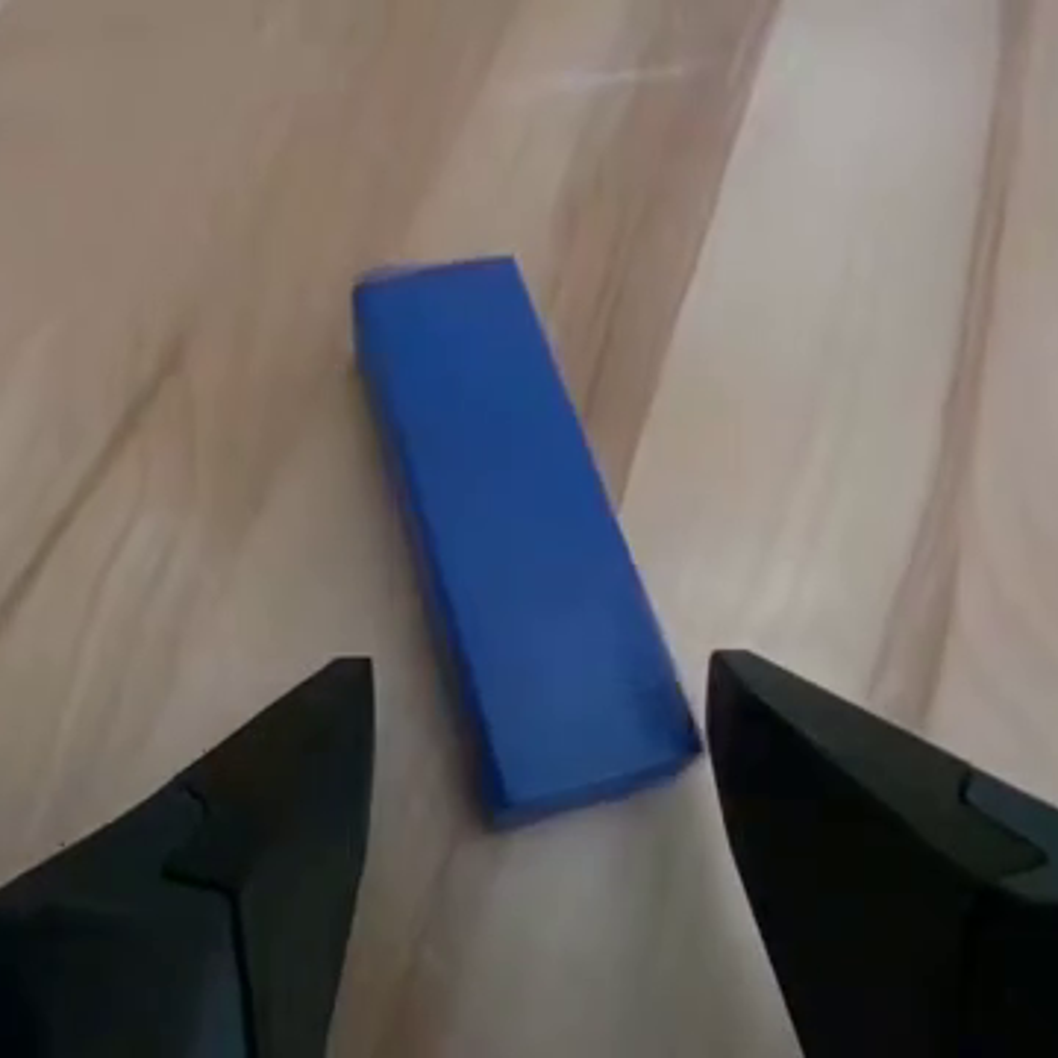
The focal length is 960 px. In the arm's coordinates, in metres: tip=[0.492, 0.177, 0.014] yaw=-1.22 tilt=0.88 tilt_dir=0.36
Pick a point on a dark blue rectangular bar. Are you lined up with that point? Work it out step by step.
Dark blue rectangular bar: pixel (518, 539)
Going straight down, the gripper lands at: (540, 698)
Error right in the picture ≈ -0.003 m
Error up in the picture ≈ 0.019 m
Picture right, in the arm's axes = (cos(yaw), sin(yaw)) = (cos(-1.22), sin(-1.22)) = (0.344, -0.939)
Picture up, in the arm's axes = (-sin(yaw), cos(yaw)) = (0.939, 0.344)
Move = error right × picture right + error up × picture up = -0.003 × (0.344, -0.939) + 0.019 × (0.939, 0.344) = (0.017, 0.009) m
Goal = tip + move = (0.492, 0.177) + (0.017, 0.009) = (0.509, 0.186) m
Distance to move = √(0.017² + 0.009²) = 0.019 m
Lined up (within 0.02 m)? 0.019 < 0.02, so yes
